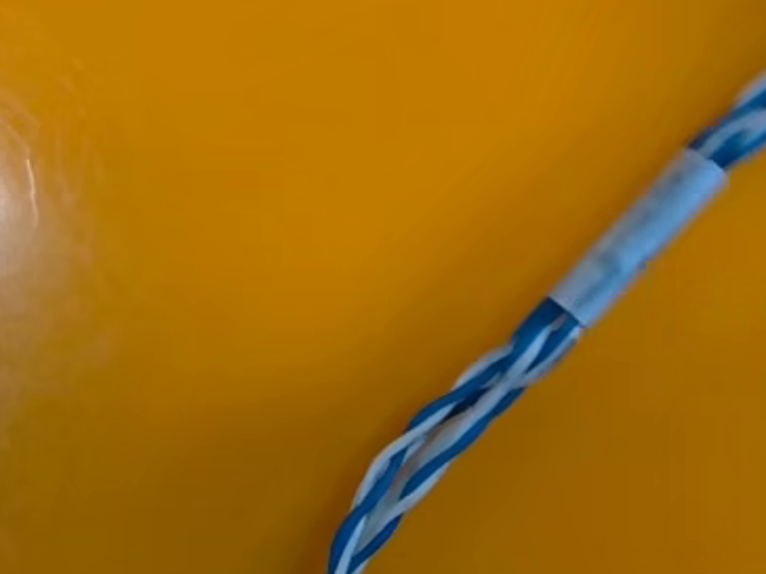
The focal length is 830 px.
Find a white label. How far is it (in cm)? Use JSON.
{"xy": [689, 183], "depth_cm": 8.7}
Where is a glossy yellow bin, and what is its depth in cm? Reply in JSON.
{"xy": [190, 62], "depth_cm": 8.6}
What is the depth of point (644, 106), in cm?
8.6
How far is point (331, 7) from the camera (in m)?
0.084
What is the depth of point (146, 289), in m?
0.091
